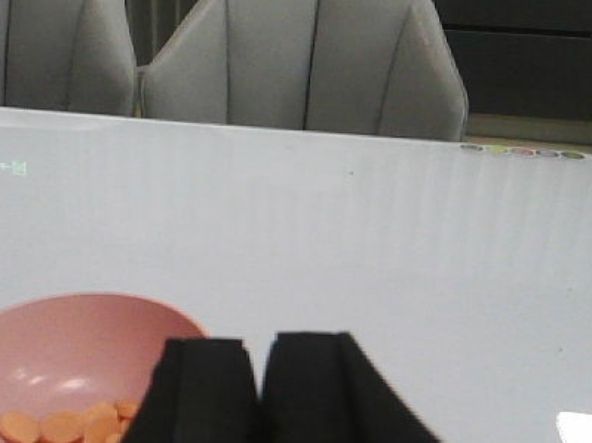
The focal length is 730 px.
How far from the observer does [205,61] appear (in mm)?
1095

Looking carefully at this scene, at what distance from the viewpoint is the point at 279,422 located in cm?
9.4

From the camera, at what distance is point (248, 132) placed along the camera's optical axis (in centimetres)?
86.4

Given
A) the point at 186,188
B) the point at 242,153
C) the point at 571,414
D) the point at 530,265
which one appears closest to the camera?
the point at 571,414

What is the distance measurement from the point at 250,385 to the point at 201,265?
46.2 centimetres

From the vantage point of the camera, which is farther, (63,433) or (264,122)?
(264,122)

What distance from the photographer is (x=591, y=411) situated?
0.44 m

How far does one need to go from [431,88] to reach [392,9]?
15.1cm

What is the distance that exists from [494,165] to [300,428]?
749mm

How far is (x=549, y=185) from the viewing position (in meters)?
0.76

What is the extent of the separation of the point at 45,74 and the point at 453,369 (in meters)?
0.90

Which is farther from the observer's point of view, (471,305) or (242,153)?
(242,153)

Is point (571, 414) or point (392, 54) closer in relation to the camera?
point (571, 414)

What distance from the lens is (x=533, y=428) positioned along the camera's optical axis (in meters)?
0.42

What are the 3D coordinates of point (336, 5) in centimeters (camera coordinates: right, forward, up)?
(6.1, 111.9, 33.3)

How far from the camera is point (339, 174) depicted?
2.472 ft

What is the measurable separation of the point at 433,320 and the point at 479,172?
12.33 inches

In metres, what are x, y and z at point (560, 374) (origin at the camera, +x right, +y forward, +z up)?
(0.161, 0.467, -0.093)

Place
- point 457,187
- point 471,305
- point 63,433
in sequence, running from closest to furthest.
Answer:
point 63,433
point 471,305
point 457,187

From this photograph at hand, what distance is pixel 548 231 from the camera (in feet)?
2.16

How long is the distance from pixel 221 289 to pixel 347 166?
11.42 inches

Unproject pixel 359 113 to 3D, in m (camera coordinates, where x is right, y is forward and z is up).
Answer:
(0.096, 1.109, 0.164)

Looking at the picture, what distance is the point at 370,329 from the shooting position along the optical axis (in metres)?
0.49
